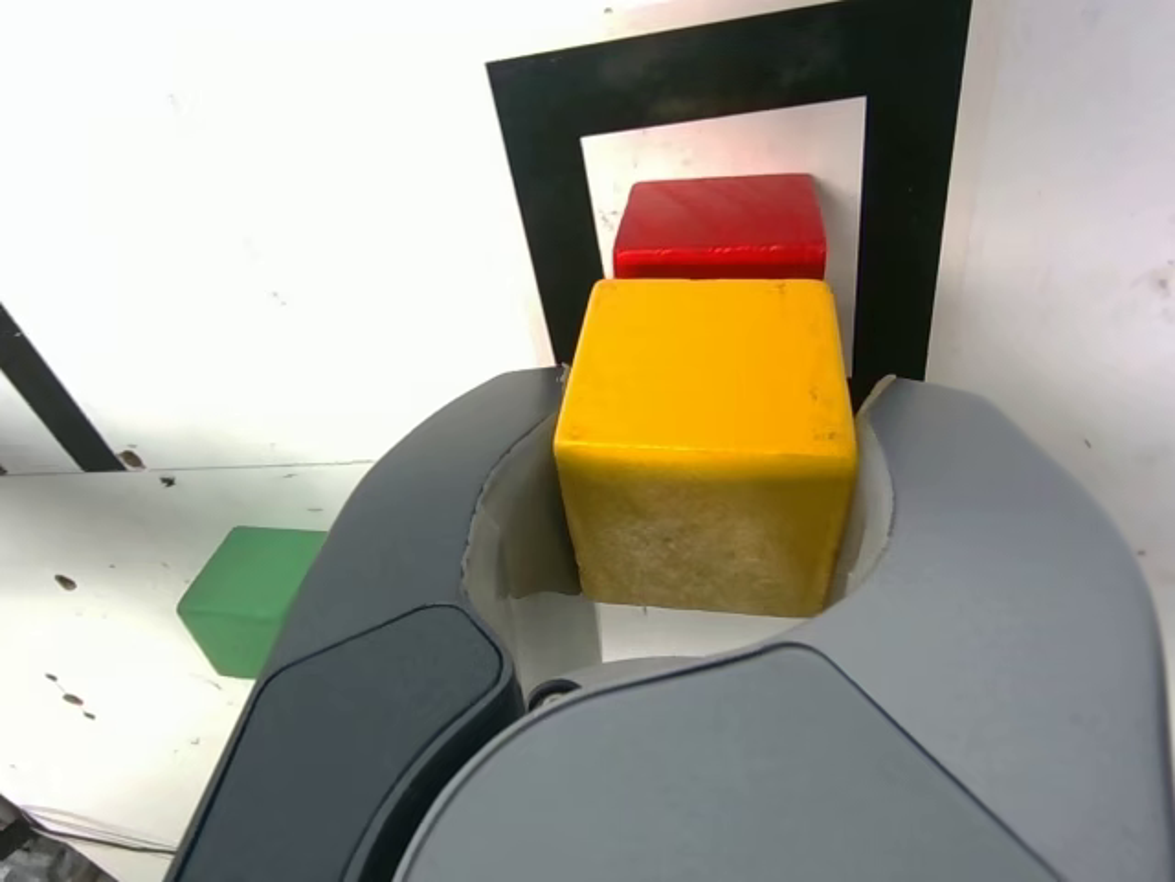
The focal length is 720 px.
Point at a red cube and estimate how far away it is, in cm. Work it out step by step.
Pixel: (722, 226)
Edge pixels: (619, 226), (823, 226)
Size in pixels = 823 - 619 = 204 px
Physical size: about 4.0 cm
Distance = focal length * physical size / size in pixels = 720 * 4.0 / 204 = 14.1 cm
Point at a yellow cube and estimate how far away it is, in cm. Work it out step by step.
Pixel: (707, 430)
Edge pixels: (553, 448), (856, 448)
Size in pixels = 856 - 553 = 303 px
Physical size: about 3.8 cm
Distance = focal length * physical size / size in pixels = 720 * 3.8 / 303 = 9.0 cm
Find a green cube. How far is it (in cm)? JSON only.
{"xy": [259, 590], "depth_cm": 24.3}
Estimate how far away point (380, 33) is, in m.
0.155
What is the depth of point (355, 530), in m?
0.087
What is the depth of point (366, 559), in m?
0.083
